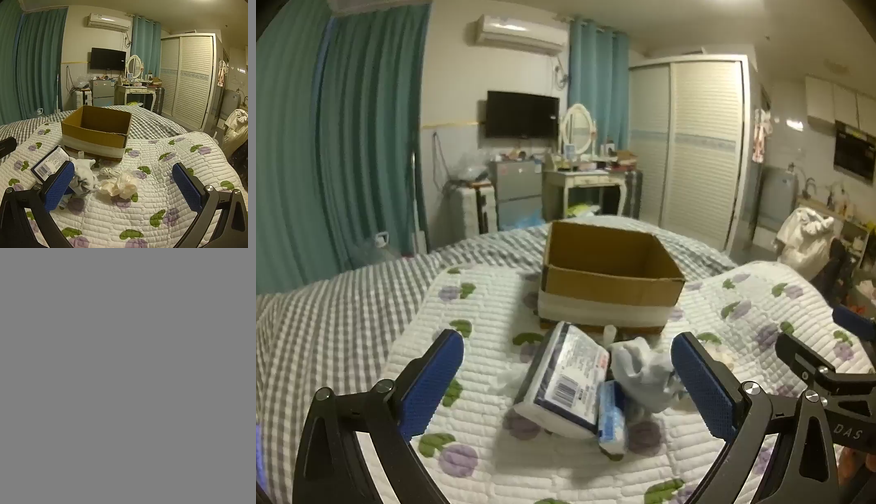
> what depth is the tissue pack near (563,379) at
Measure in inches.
8.9 inches
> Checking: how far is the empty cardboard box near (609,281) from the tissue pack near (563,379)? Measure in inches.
6.0 inches
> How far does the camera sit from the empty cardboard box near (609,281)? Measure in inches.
13.2 inches
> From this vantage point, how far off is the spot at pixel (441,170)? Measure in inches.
71.8 inches
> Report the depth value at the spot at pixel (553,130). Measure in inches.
88.0 inches
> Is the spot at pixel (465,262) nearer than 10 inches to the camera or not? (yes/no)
no
